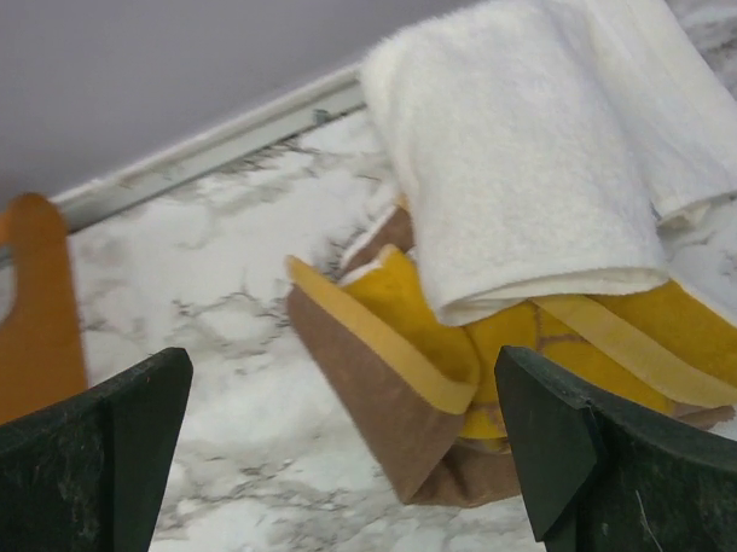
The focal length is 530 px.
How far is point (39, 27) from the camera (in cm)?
25.5
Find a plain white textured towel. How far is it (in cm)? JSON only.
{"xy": [568, 132], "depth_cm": 21.8}
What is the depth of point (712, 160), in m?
0.24
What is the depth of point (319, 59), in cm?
33.2
